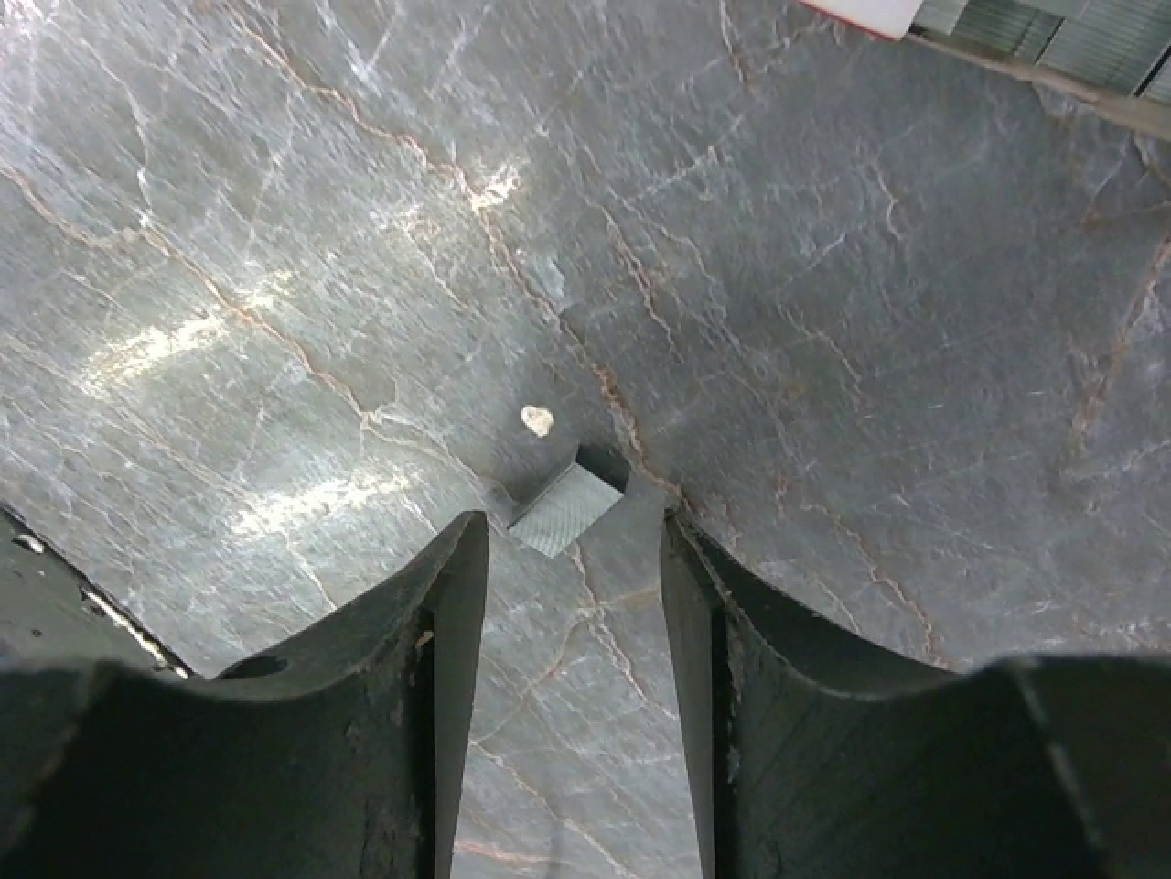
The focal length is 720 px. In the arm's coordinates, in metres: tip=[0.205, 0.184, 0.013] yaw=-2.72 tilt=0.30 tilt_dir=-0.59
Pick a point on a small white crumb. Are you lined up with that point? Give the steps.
Small white crumb: pixel (538, 420)
Going straight down, the gripper lands at: (571, 528)
Gap right in the picture ~ -0.007 m
Gap up in the picture ~ 0.023 m
Picture right, in the arm's axes = (cos(yaw), sin(yaw)) = (cos(-2.72), sin(-2.72)) = (-0.912, -0.409)
Picture up, in the arm's axes = (-sin(yaw), cos(yaw)) = (0.409, -0.912)
Move = gap right * picture right + gap up * picture up = -0.007 * (-0.912, -0.409) + 0.023 * (0.409, -0.912) = (0.016, -0.018) m
Target = tip + move = (0.205, 0.184) + (0.016, -0.018) = (0.221, 0.166) m
Distance to move = sqrt(0.016**2 + (-0.018)**2) = 0.024 m
Lined up (within 0.02 m)? 0.024 >= 0.02, so no
